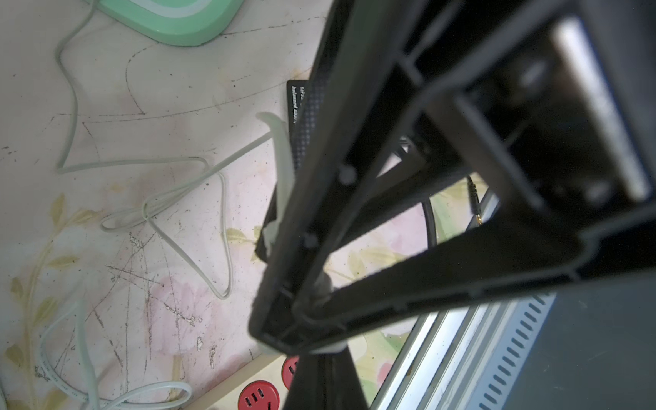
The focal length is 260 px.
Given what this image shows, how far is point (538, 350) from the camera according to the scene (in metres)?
0.319

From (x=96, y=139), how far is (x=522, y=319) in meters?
0.502

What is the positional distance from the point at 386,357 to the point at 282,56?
0.332 metres

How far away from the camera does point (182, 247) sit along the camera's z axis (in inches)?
10.31

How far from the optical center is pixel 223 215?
0.877 feet

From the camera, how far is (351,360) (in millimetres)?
78

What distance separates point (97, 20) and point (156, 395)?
0.356 m

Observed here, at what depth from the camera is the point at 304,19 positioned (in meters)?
0.284

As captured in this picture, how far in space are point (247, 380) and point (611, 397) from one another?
0.434m

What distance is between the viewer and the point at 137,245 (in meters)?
0.256

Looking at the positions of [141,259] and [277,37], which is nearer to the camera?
[141,259]

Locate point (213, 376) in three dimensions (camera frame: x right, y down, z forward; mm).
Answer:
(-115, 161, 265)

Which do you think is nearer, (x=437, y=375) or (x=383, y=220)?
(x=383, y=220)

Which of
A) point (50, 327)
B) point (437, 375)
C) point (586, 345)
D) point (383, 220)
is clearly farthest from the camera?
point (586, 345)

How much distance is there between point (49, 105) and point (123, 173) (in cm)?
9.2

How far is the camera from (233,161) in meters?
0.270

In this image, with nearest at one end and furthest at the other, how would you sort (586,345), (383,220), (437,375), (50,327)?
(383,220)
(50,327)
(437,375)
(586,345)

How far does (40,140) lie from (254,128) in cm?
20.3

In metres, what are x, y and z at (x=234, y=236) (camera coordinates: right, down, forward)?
(-0.097, 0.030, 0.270)

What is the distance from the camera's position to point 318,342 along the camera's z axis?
0.066m

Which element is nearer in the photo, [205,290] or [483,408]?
[205,290]

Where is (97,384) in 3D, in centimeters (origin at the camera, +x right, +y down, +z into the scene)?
(-22.0, 16.0, 24.9)

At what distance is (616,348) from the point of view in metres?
0.333
